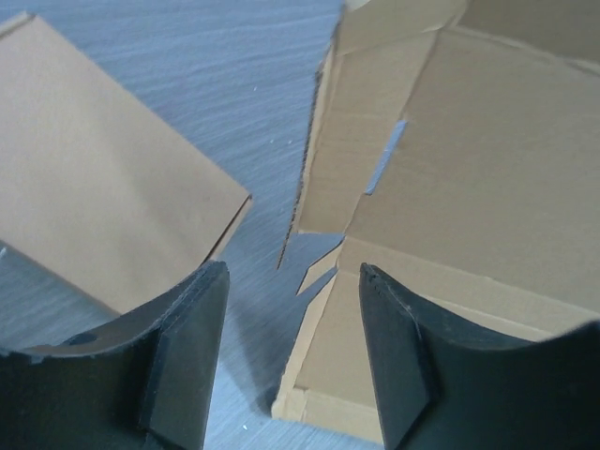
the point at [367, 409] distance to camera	0.33 meters.
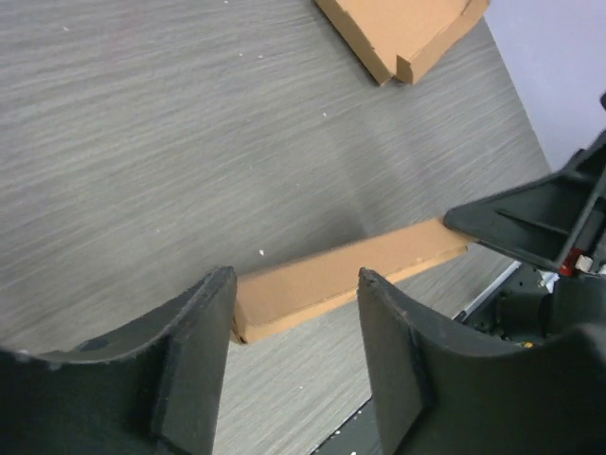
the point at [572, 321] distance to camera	0.38 meters.
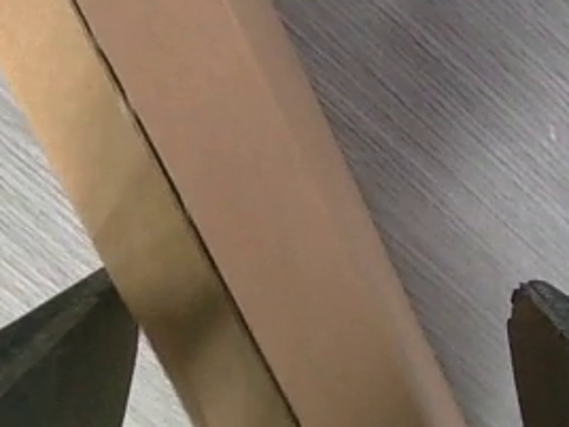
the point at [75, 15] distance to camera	0.10 meters.
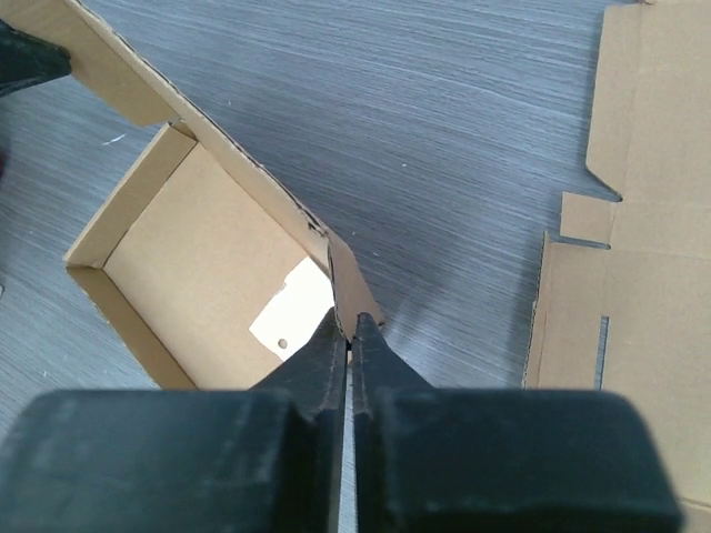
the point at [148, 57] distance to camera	0.38 meters.
